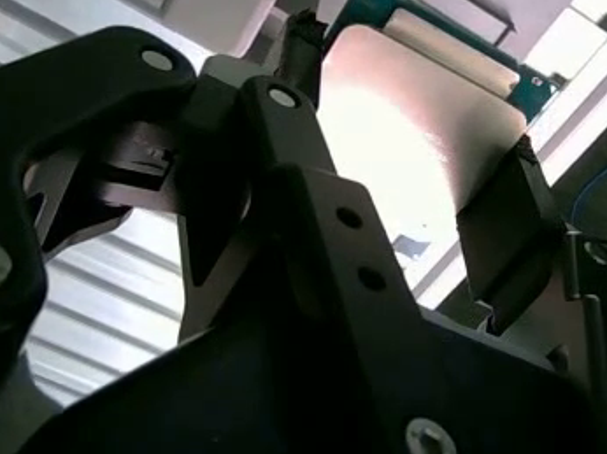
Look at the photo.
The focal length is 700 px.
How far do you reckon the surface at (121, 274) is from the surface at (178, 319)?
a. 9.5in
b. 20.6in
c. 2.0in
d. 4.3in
c
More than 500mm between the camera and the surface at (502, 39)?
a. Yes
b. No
b
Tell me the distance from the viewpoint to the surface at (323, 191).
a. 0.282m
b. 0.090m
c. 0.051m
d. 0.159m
b
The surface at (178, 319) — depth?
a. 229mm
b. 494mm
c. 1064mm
b
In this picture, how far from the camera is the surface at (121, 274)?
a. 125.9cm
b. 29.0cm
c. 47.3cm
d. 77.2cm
c
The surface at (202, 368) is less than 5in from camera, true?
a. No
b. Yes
b
